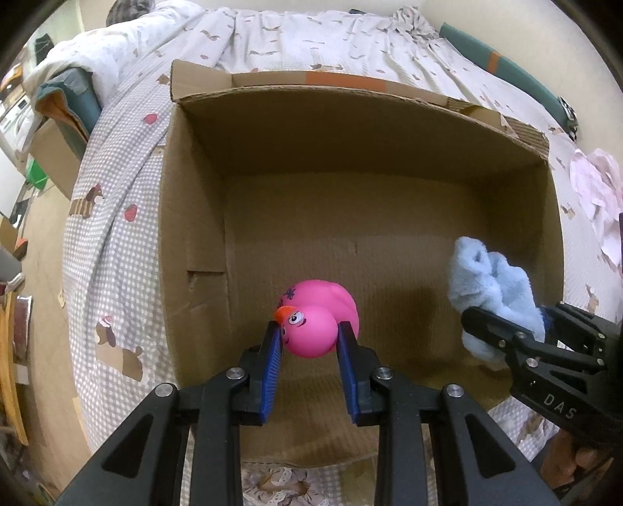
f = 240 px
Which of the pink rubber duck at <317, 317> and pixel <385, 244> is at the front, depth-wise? the pink rubber duck at <317, 317>
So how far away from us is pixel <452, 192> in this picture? 21.0 cm
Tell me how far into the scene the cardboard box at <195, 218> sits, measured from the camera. 11.7 cm
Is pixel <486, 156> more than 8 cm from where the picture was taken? yes
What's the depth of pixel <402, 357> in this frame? 19.0 cm
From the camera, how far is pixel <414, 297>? 19.8 cm
